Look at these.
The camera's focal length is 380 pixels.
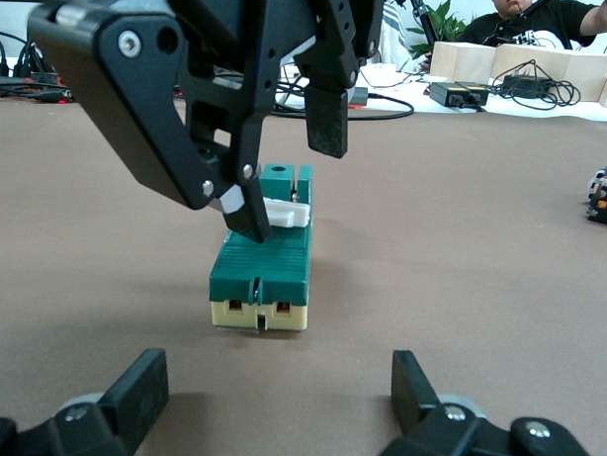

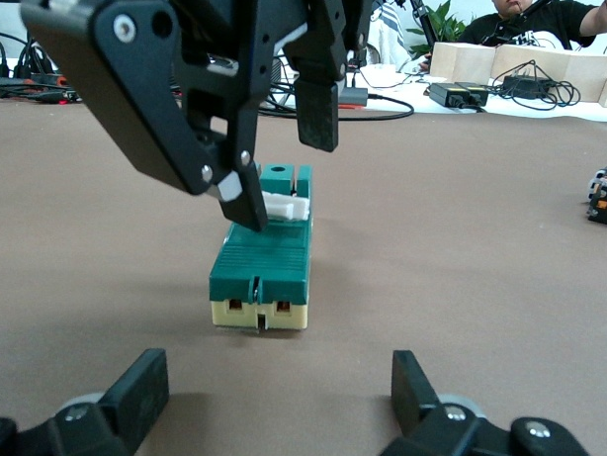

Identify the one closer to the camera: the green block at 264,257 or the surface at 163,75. the surface at 163,75
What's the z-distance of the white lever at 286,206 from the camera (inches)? 7.5 inches
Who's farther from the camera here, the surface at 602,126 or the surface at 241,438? the surface at 602,126
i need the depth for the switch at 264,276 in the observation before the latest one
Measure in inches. 6.6 inches
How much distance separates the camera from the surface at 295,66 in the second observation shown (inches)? 7.7 inches
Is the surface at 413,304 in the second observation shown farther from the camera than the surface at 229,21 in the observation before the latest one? yep
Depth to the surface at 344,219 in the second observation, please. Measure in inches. 11.1 inches
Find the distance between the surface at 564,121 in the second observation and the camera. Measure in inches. 23.5 inches
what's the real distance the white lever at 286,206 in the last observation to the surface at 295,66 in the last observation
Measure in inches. 2.8 inches
